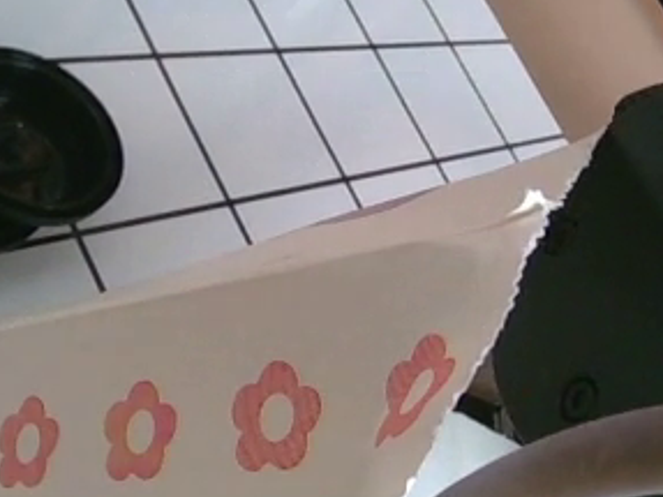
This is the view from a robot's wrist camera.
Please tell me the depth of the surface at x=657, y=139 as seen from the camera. Its depth is about 0.120 m.
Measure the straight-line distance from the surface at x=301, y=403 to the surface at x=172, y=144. Approximately 0.411 m.
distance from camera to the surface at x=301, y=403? Looks like 0.121 m.
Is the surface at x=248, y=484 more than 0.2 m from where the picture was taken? no
